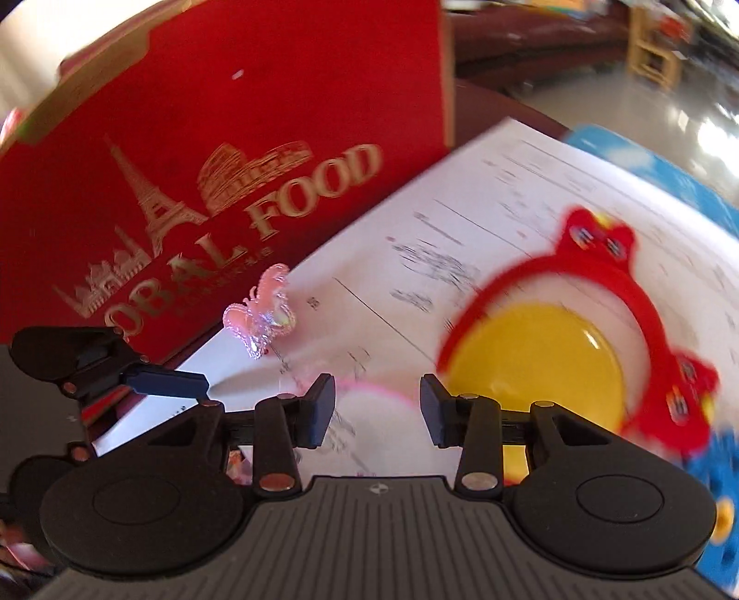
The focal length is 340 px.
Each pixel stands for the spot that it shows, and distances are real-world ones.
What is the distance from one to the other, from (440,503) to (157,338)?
303 mm

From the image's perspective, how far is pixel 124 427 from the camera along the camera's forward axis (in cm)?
20.2

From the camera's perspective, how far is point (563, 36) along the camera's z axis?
107.1 centimetres

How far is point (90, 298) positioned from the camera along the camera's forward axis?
0.204m

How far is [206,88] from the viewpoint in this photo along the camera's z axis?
6.41 inches

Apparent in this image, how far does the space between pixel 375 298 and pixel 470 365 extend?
89 millimetres

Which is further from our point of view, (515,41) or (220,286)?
(515,41)

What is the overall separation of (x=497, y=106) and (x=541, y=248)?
275 mm

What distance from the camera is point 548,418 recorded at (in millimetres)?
76

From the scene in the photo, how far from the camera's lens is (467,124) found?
35.2cm

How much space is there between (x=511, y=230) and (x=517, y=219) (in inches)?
0.53

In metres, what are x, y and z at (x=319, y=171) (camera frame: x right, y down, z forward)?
(-0.046, -0.101, 0.257)

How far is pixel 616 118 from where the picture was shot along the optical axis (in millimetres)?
1224

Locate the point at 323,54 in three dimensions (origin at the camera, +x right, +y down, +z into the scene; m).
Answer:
(-0.037, -0.163, 0.186)

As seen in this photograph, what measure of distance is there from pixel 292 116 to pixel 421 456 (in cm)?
22.8

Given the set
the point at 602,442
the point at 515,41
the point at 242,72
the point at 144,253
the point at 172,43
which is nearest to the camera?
the point at 602,442

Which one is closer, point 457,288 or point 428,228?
point 457,288

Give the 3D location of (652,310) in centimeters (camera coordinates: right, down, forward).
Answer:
(16.7, 0.7, 16.3)

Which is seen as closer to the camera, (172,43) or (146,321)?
(172,43)

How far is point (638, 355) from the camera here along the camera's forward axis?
0.169 meters

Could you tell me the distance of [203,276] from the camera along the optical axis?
26.1 cm

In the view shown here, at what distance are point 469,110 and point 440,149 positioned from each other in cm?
13.8

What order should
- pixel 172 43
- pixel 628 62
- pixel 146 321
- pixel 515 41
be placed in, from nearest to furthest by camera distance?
pixel 172 43, pixel 146 321, pixel 515 41, pixel 628 62
